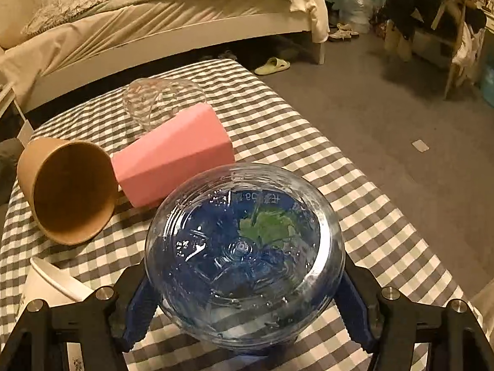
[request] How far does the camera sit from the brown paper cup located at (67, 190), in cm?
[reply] approx. 21.2 cm
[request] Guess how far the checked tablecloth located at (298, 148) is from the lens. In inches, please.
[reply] approx. 10.2 in
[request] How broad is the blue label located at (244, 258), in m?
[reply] approx. 0.052 m
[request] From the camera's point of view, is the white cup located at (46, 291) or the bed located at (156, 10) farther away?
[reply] the bed
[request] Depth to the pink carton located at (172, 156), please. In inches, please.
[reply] approx. 7.5 in
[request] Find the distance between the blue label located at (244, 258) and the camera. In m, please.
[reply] approx. 0.082 m
